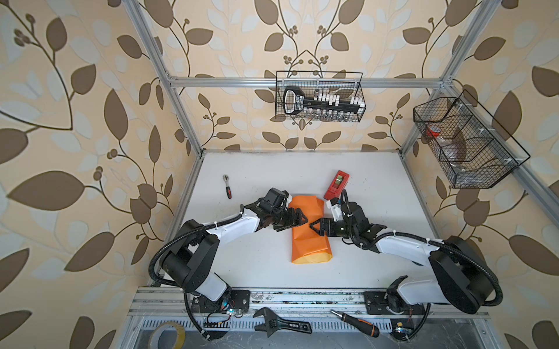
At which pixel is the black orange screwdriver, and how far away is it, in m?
(364, 326), 0.690 m
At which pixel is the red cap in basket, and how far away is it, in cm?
(433, 132), 81.9 cm
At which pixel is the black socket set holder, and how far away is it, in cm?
(295, 102), 85.7 cm
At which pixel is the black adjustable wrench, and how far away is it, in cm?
(272, 322), 70.8 cm
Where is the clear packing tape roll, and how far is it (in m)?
(153, 341), 0.655 m
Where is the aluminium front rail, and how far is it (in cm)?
(276, 308), 74.3 cm
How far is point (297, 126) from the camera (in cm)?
113.3
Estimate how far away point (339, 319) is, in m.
0.715
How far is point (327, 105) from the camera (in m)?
0.839
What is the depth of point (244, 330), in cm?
70.6
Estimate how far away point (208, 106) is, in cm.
104.4
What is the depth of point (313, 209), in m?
0.911
